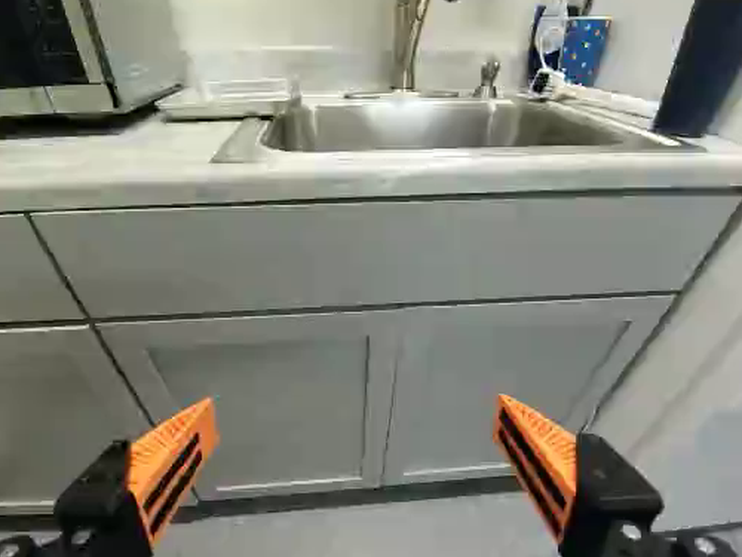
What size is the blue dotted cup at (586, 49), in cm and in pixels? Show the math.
Real size ≈ 8.1 cm
Edges: (564, 44), (603, 53)
Apparent size = sqrt((603 - 564)^2 + (53 - 44)^2) = 40 px
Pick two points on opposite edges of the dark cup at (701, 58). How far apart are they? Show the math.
Real size ≈ 8.0 cm
Edges: (680, 48), (737, 75)
Apparent size = sqrt((737 - 680)^2 + (75 - 48)^2) = 63 px
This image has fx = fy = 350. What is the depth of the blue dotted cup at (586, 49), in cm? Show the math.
Distance from the camera = focal length * real size / apparent size = 350 * 8.1 / 40 = 70.9 cm
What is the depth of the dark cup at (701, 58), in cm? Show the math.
Distance from the camera = focal length * real size / apparent size = 350 * 8.0 / 63 = 44.4 cm
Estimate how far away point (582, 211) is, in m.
0.46
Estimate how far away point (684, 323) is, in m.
0.58
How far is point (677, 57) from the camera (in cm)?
47.9
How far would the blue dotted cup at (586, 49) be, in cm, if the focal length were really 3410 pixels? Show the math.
Distance from the camera = focal length * real size / apparent size = 3410 * 8.1 / 40 = 690.5 cm
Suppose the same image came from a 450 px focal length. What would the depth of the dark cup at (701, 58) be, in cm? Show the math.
Distance from the camera = focal length * real size / apparent size = 450 * 8.0 / 63 = 57.1 cm
